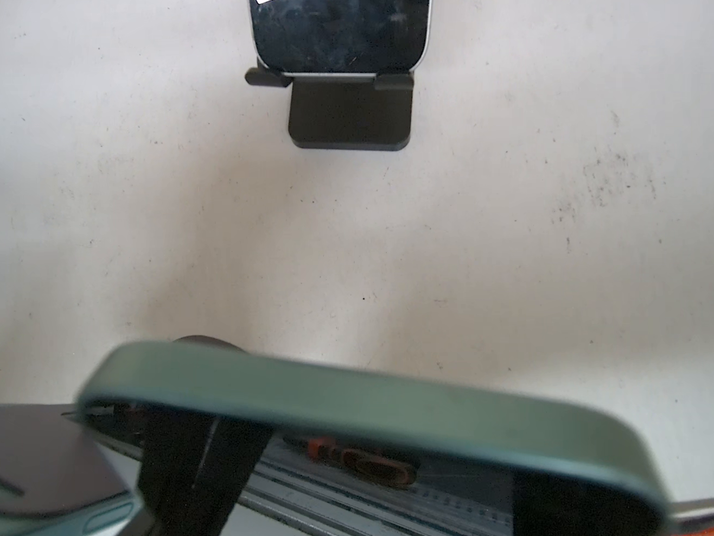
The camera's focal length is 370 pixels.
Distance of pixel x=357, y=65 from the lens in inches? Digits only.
6.1
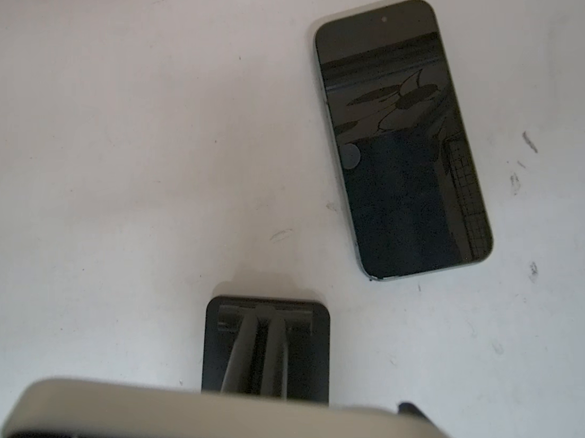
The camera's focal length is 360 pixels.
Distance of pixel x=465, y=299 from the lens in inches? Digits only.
8.5
